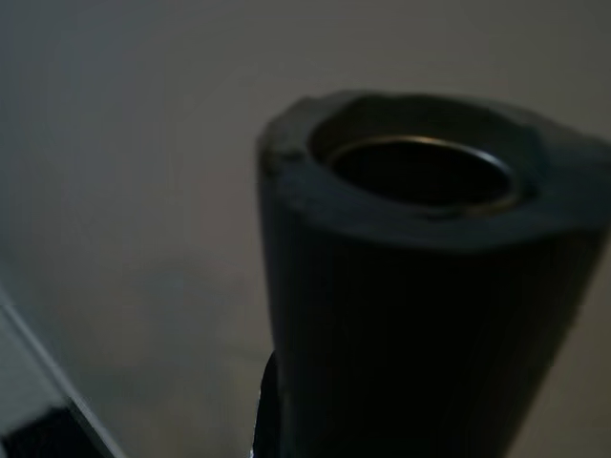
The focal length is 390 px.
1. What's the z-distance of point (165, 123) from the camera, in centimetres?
About 31.8 centimetres from the camera.
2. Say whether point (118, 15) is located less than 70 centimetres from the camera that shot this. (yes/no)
yes
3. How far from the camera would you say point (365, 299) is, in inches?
Its depth is about 2.7 inches.
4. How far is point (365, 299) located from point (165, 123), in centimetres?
29.6 centimetres or so.
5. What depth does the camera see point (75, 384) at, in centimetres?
Roughly 74.3 centimetres.
